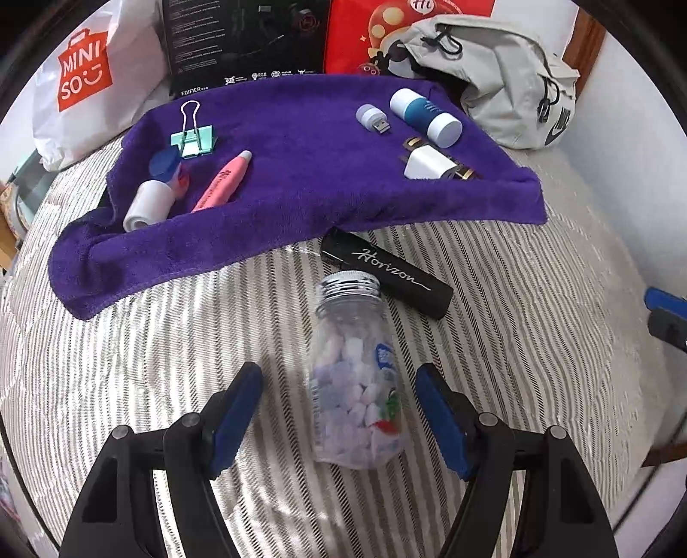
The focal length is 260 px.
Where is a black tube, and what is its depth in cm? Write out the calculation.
Position in the image: (387, 275)
Opposite edges: (323, 238), (449, 306)
Apparent span = sqrt((449 - 323)^2 + (306 - 238)^2) = 143 px
Real span ≈ 7.9 cm
Distance = focal length * real span / apparent span = 260 * 7.9 / 143 = 14.4 cm
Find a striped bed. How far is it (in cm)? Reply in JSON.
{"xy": [537, 344], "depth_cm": 13.9}
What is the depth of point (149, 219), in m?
0.123
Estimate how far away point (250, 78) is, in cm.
24.8
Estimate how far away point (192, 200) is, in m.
0.157
